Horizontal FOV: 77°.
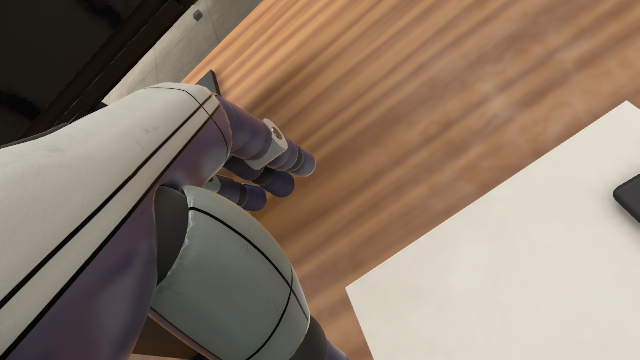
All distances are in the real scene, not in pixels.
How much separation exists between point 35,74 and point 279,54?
423 mm

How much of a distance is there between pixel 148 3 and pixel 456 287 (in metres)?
0.64

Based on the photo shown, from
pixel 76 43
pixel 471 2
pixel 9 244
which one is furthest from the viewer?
pixel 76 43

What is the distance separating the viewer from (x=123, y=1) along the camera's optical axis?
25.45 inches

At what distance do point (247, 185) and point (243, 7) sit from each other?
2.76 m

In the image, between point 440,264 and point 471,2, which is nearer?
point 440,264

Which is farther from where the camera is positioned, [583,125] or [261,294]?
[583,125]

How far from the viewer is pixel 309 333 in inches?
3.97

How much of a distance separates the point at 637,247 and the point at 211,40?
279.4 centimetres

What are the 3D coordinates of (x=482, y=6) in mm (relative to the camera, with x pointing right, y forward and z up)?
(223, 559, 239)

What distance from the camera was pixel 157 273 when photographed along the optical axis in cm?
7.8

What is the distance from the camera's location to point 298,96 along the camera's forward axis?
2.352ft

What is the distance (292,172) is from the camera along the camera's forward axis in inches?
7.71

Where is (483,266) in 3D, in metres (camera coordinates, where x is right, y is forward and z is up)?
(0.168, 0.417, -0.089)

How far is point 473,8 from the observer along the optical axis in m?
0.57

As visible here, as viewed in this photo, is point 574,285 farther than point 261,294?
Yes

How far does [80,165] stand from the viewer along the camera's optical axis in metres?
0.07

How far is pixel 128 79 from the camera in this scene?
3.38 metres

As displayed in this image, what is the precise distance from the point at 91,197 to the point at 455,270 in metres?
0.42

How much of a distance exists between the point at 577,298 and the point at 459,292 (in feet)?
0.34

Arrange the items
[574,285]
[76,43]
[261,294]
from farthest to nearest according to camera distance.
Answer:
[76,43], [574,285], [261,294]

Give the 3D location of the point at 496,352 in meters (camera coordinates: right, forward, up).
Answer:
(0.165, 0.379, -0.161)

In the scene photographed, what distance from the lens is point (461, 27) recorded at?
0.56 metres
